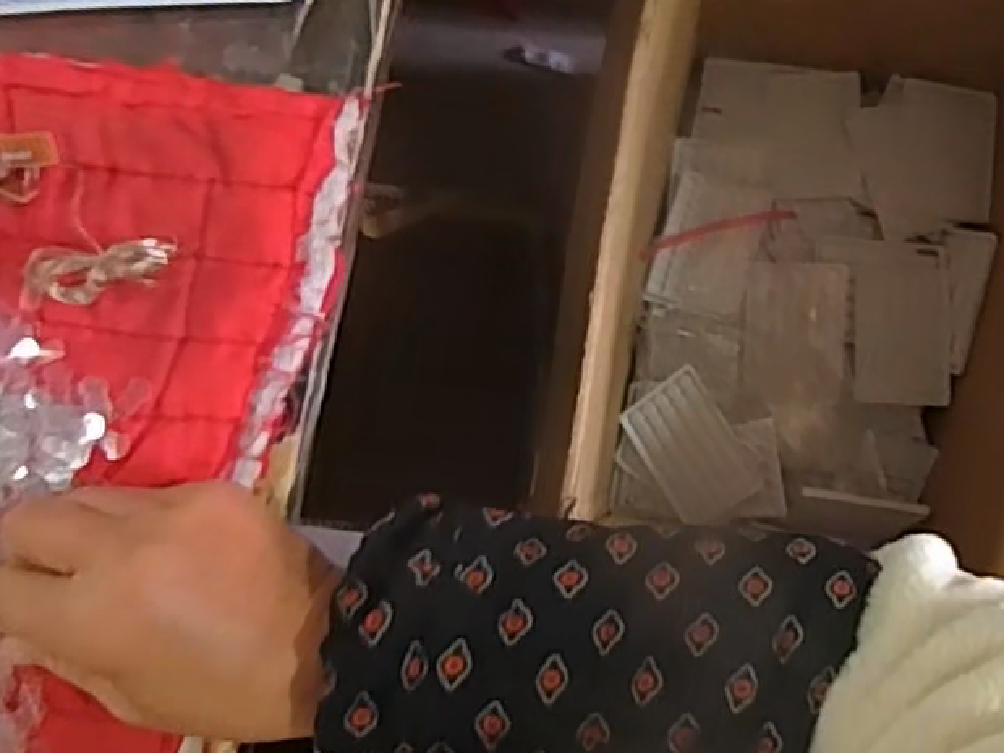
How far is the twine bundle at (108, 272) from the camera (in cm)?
35.1
